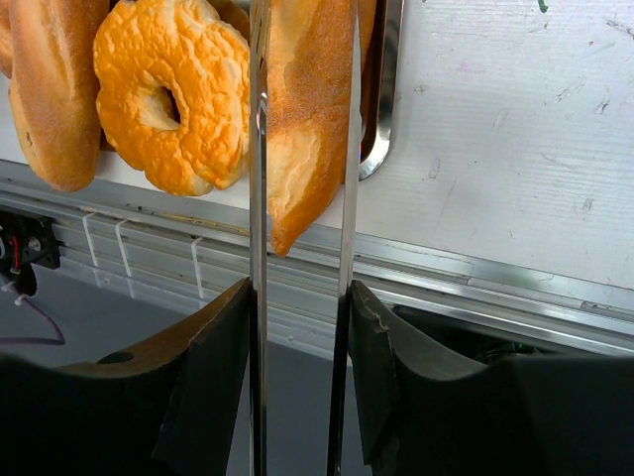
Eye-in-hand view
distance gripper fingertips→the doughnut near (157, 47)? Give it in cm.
20.5cm

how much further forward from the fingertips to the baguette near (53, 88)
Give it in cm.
19.1cm

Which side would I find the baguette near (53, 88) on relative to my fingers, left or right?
Left

